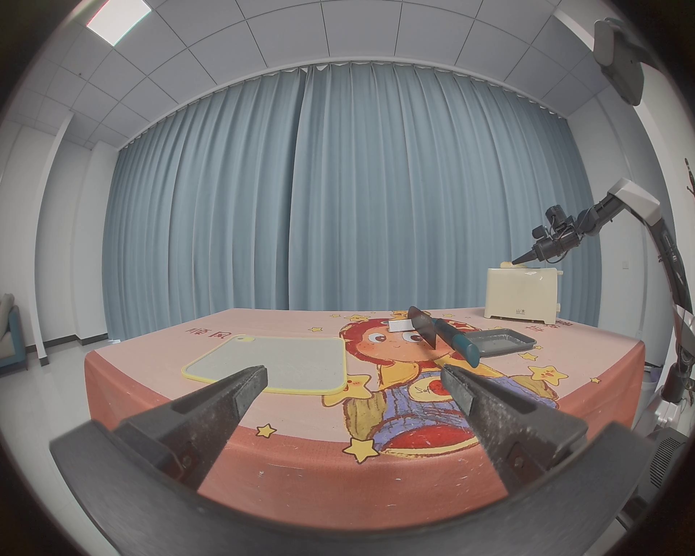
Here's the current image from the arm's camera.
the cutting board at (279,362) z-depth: 0.281m
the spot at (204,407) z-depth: 0.048m
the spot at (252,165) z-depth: 1.186m
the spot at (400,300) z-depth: 1.171m
